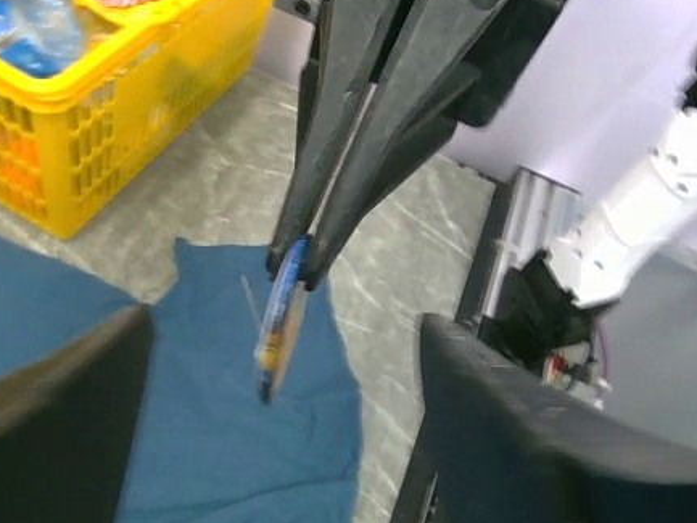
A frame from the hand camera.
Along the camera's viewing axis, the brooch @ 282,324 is 0.15 metres out.
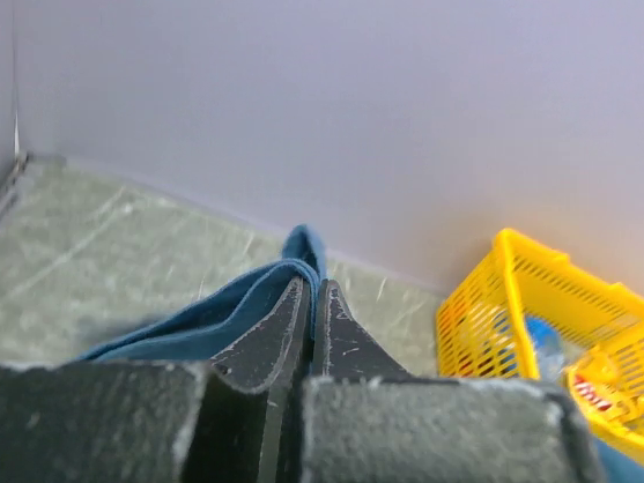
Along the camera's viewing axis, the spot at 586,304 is 0.86 metres out.
